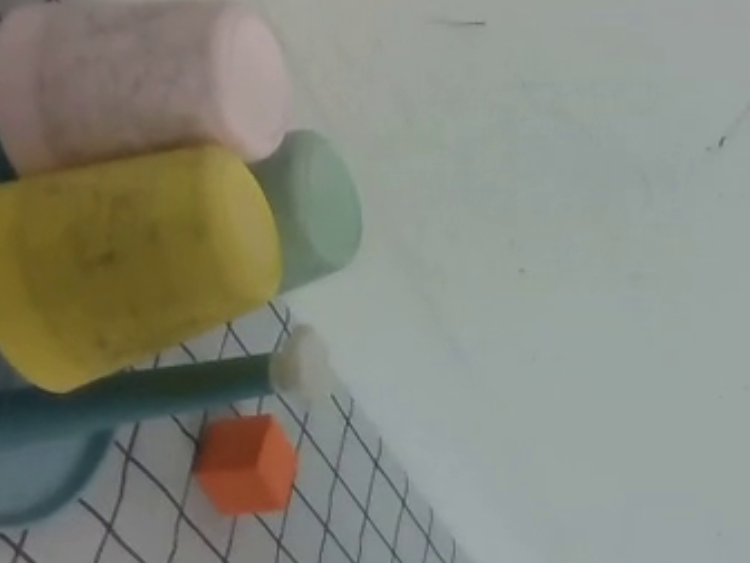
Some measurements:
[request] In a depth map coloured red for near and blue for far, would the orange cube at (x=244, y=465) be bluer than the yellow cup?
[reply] yes
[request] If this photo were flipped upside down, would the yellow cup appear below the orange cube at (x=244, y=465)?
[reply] yes
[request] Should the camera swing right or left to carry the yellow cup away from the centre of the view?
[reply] right
